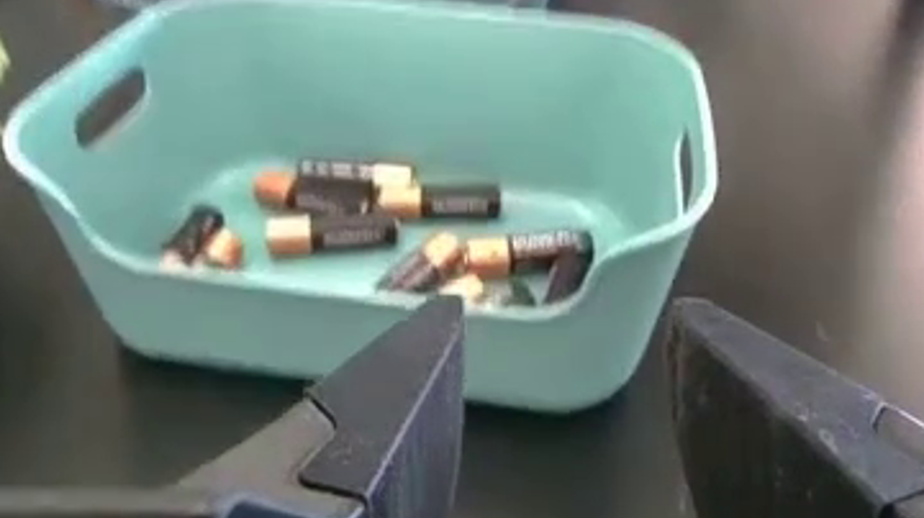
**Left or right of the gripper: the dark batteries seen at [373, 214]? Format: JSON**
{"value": "left"}

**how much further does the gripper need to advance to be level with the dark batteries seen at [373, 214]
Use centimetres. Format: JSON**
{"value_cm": 23.3}

